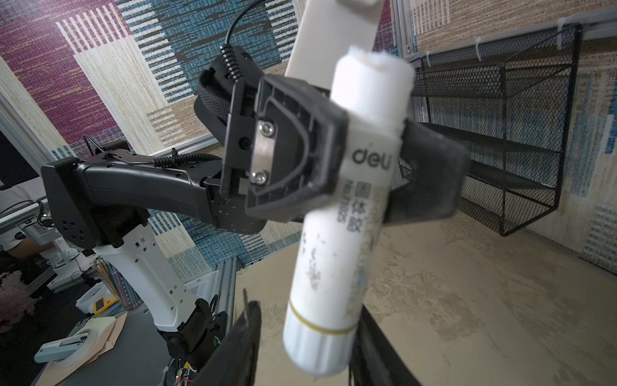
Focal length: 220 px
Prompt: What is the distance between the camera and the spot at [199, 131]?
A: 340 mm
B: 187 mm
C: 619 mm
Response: C

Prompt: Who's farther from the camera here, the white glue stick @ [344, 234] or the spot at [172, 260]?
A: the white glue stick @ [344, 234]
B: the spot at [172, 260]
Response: B

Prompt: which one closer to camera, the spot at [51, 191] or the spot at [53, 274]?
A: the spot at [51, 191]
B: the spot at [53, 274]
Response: A

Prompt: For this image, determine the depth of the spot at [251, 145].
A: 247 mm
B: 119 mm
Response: B

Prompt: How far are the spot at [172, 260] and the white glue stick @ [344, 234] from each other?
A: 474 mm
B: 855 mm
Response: B

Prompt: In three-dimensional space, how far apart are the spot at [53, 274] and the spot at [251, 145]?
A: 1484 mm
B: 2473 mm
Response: A

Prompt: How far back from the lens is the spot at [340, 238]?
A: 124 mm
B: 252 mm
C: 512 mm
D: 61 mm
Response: D

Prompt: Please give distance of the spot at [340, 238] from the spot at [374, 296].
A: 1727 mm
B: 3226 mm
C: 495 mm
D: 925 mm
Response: C

